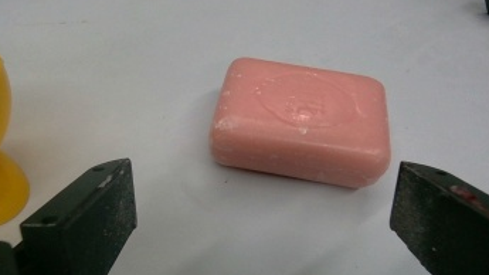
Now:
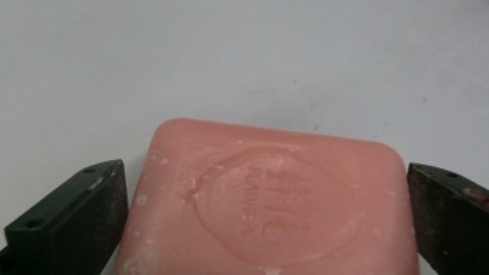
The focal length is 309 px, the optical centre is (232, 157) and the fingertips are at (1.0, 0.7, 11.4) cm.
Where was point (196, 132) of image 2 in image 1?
[254, 64]
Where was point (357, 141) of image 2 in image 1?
[356, 77]
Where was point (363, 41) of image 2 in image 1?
[366, 32]
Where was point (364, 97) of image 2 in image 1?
[365, 66]
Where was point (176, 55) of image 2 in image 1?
[232, 33]
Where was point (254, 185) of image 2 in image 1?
[292, 90]
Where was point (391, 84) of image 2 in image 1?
[385, 59]
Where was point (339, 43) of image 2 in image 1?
[348, 32]
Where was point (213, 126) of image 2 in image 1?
[265, 62]
